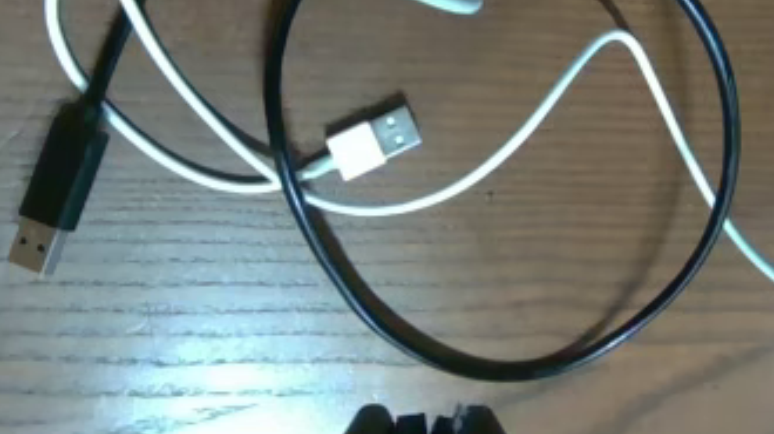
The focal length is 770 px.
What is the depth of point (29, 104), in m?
0.198
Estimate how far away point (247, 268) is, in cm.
22.4
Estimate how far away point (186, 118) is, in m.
0.210
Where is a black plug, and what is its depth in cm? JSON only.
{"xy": [76, 141], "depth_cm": 19.5}
